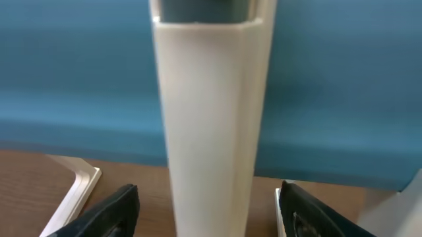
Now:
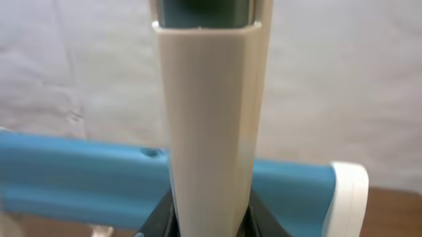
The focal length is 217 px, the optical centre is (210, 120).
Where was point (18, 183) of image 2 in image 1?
out of view
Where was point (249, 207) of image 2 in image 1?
on the gripper
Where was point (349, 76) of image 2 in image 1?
out of view
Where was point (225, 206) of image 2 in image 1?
moved
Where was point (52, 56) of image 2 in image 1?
out of view
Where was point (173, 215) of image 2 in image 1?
on the gripper
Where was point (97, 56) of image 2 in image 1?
out of view
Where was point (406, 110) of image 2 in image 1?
out of view
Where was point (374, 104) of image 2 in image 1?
out of view
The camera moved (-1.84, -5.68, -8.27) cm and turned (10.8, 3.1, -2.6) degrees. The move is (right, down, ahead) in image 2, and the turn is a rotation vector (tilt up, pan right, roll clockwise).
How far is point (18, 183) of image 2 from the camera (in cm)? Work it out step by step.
Same point in image 1: out of view, so can't triangulate
Estimated depth ≈ 17.6 cm
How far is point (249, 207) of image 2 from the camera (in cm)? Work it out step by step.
Same point in image 1: it moves with the camera, so can't triangulate
Estimated depth ≈ 7.0 cm
